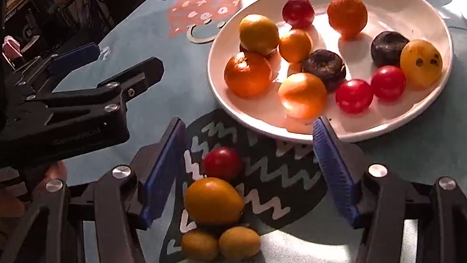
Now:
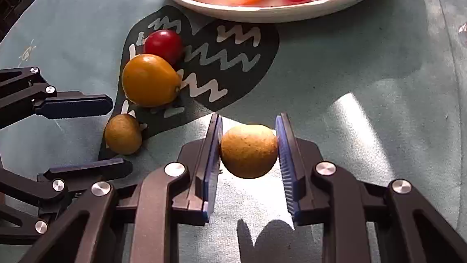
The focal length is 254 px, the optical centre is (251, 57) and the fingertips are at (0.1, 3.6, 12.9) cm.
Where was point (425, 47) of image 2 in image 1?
out of view
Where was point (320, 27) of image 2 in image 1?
[378, 139]
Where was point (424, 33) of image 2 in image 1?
out of view
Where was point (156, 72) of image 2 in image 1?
[221, 198]
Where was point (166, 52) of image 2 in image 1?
[226, 170]
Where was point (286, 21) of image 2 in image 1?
[348, 142]
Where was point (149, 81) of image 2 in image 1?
[214, 206]
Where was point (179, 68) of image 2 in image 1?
[239, 182]
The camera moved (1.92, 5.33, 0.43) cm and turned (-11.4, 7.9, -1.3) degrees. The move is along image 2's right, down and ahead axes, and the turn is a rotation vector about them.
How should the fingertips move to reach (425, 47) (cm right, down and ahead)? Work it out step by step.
Same point in image 1: out of view, so can't triangulate
Estimated depth: about 15.9 cm
Right of the camera: about 13.2 cm
Down from the camera: about -0.8 cm
From the fingertips = (right, down, depth) - fingertips = (13.2, -0.8, 15.9) - (0.1, 3.6, 12.9) = (13.1, -4.4, 3.0) cm
Between the fingers? no
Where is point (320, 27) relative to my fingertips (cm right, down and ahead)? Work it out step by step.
Same point in image 1: (378, 139)
Lens distortion: too large to triangulate
Estimated depth: about 19.1 cm
Right of the camera: about 5.4 cm
Down from the camera: about -2.3 cm
From the fingertips = (right, down, depth) - fingertips = (5.4, -2.3, 19.1) - (0.1, 3.6, 12.9) = (5.3, -5.9, 6.2) cm
Between the fingers? no
